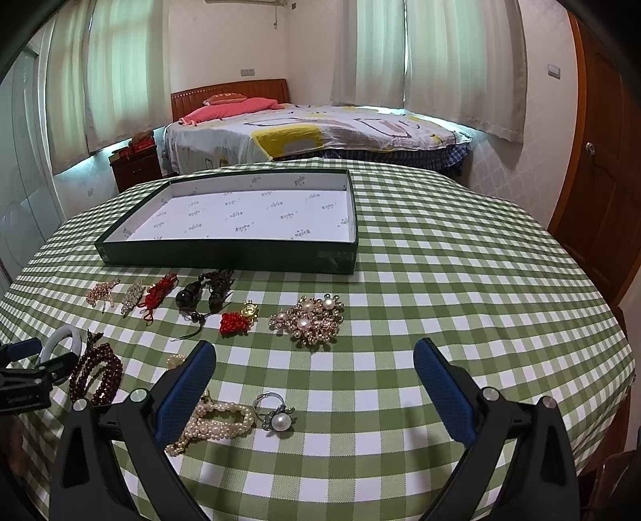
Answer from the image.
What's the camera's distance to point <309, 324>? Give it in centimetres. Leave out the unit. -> 16.3
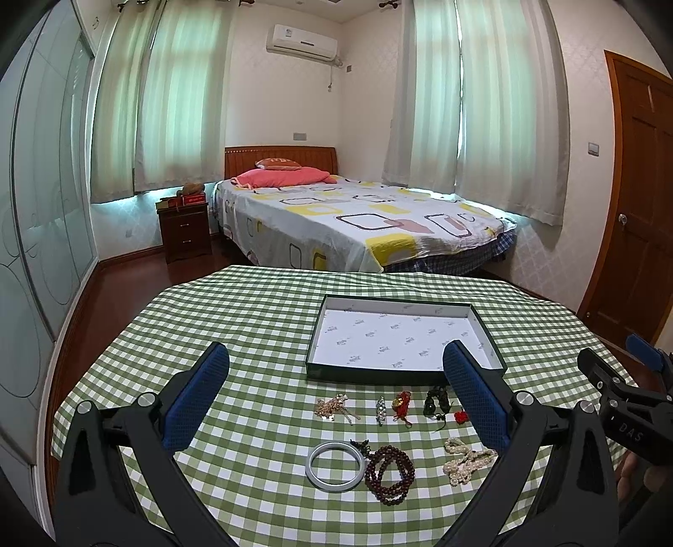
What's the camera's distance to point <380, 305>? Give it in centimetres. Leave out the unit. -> 53.2
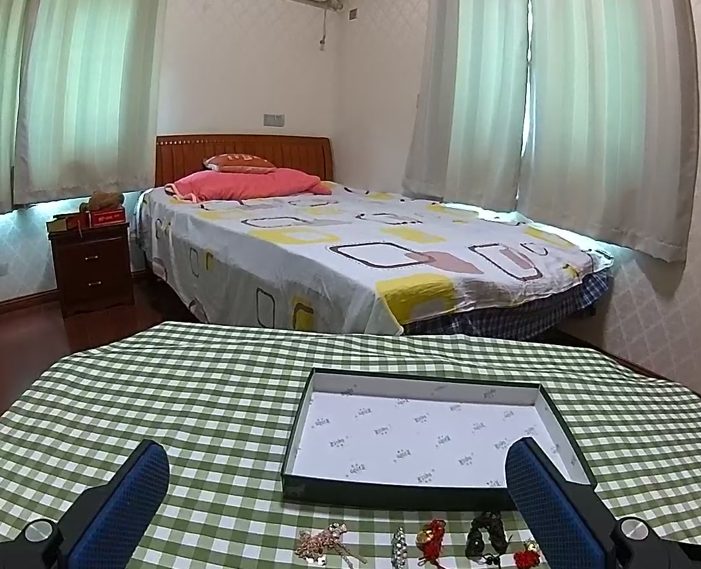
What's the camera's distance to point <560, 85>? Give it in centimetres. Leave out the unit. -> 158.5
